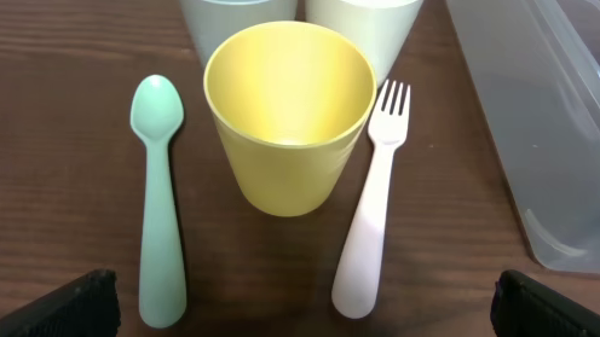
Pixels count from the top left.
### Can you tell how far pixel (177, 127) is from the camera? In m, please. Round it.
0.25 m.

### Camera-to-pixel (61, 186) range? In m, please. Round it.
0.23 m.

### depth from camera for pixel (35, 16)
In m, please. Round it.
0.31 m.

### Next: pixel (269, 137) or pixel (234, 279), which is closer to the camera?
Pixel (234, 279).

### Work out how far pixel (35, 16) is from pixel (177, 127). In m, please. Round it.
0.18 m.

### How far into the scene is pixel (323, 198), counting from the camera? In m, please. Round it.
0.22 m.

